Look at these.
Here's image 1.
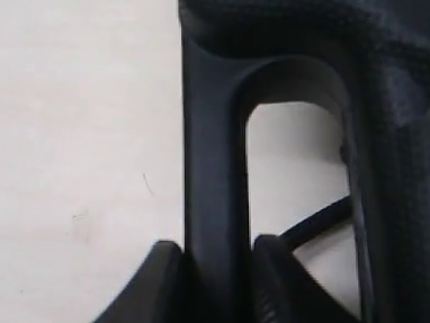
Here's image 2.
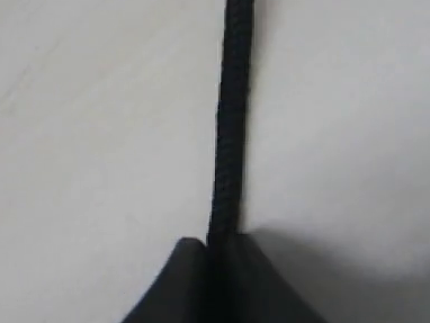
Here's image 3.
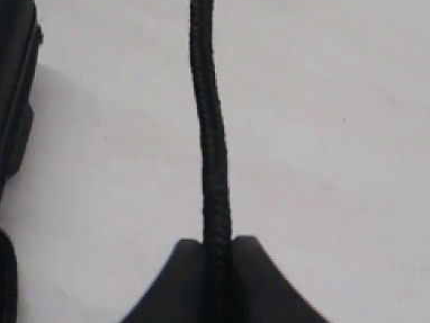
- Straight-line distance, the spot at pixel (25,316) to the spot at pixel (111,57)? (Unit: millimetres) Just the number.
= 116
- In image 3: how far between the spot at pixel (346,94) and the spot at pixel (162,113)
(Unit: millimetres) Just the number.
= 93
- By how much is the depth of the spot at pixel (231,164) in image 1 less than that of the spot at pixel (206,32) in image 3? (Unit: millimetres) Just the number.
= 23
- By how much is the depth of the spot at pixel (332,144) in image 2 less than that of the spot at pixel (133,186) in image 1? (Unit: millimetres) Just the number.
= 126
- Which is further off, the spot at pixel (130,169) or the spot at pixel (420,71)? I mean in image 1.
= spot at pixel (130,169)
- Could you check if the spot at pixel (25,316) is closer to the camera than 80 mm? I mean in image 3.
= no
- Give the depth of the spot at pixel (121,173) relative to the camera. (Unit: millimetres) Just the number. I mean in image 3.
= 222
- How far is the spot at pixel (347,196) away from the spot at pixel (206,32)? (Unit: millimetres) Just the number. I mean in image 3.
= 131
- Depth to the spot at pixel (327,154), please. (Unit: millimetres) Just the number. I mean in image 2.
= 112
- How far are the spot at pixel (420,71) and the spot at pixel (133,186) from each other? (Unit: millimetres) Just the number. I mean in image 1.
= 162
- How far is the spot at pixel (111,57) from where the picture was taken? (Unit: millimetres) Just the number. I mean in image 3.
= 246
